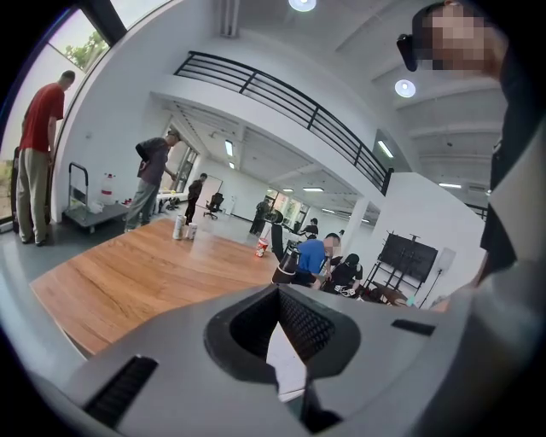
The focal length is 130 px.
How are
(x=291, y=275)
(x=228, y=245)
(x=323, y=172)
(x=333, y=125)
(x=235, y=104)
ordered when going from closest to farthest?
(x=291, y=275) < (x=228, y=245) < (x=235, y=104) < (x=333, y=125) < (x=323, y=172)

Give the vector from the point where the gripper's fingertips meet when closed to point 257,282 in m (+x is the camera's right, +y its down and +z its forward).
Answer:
(-0.107, 0.279, 0.528)

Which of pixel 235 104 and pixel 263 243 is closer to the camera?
pixel 263 243

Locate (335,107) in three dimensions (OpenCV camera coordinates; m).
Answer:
(1.510, -2.844, 2.447)

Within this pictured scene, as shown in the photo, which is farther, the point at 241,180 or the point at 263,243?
the point at 241,180

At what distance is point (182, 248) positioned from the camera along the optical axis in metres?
0.616

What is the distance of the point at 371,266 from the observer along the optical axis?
283.5 cm

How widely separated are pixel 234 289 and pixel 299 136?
256.3cm

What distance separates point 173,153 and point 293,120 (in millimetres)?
4257

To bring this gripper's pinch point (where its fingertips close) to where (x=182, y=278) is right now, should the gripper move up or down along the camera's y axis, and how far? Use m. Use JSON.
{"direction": "down", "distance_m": 0.186}

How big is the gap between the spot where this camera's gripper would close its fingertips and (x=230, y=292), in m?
0.497

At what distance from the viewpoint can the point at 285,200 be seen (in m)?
5.340

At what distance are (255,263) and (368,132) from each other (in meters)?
4.563

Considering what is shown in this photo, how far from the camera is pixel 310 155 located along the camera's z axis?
230.1 centimetres

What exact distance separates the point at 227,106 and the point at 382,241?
4.655 meters

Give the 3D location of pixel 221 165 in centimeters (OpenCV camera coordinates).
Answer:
(-247.1, -247.6, 532.1)

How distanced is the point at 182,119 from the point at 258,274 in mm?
4492

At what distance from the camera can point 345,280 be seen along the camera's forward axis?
1.790 m

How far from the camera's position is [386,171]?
3.198m

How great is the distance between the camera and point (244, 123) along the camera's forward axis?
6.371 feet

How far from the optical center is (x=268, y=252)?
1.147 meters

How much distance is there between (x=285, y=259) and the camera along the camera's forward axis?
0.579m

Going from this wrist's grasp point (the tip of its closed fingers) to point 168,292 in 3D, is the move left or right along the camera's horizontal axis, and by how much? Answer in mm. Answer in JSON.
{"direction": "left", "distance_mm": 378}

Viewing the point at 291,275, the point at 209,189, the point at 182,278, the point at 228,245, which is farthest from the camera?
the point at 209,189

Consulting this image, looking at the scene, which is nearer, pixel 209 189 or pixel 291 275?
pixel 291 275

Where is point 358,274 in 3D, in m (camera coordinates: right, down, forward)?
(1.348, 0.894, 1.785)

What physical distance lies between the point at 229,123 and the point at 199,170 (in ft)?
11.803
